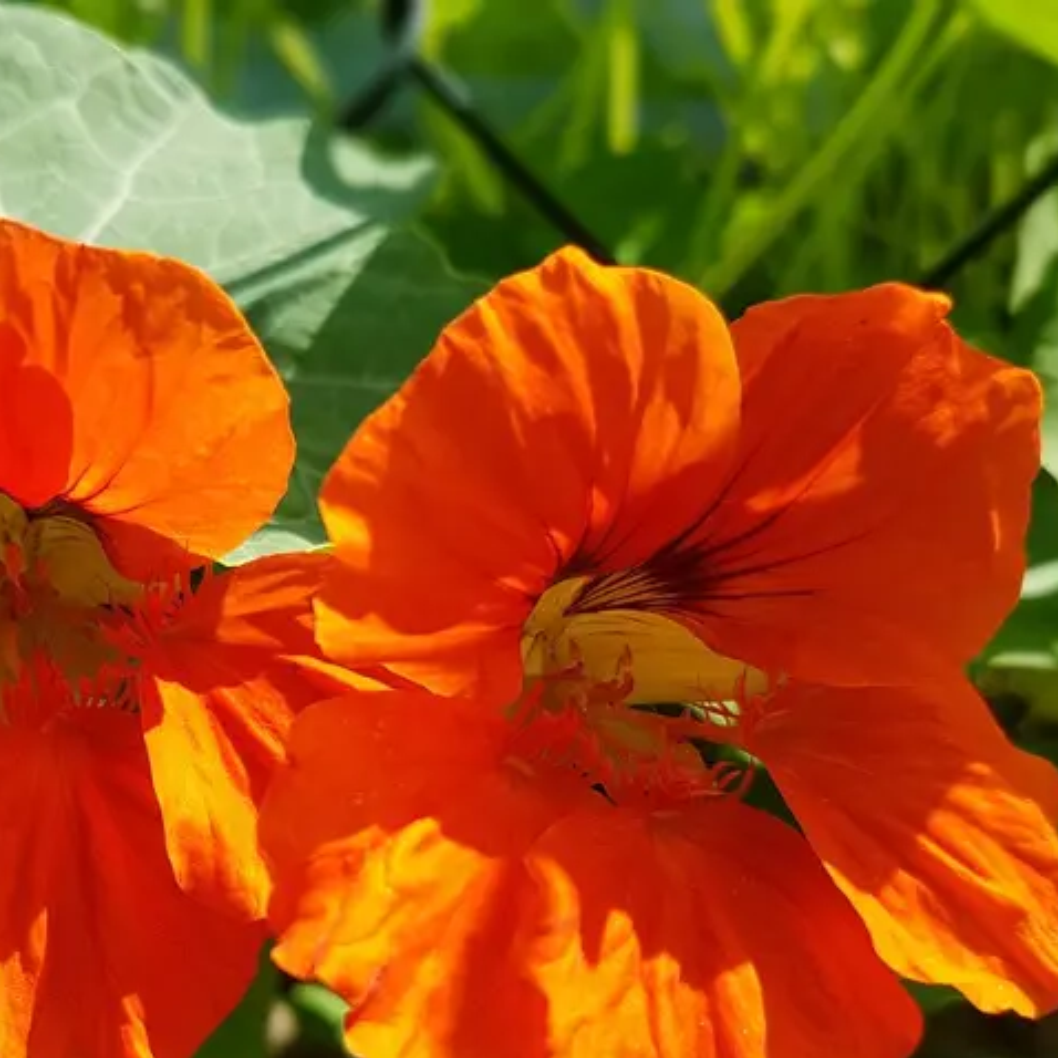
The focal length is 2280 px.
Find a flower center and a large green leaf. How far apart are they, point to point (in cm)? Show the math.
Flower center: at (625, 689), depth ≈ 16.2 cm
Large green leaf: at (353, 346), depth ≈ 17.2 cm
Difference across the image ≈ 3.2 cm
Depth difference = 17.2 - 16.2 = 1.0 cm
Straight-line distance = sqrt(difference across the image^2 + depth difference^2) = sqrt(3.2^2 + 1.0^2) = 3.4 cm
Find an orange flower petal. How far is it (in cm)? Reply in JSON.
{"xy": [525, 463], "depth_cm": 14.0}
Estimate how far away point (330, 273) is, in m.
0.176
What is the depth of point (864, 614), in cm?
14.9
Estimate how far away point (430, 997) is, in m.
0.138
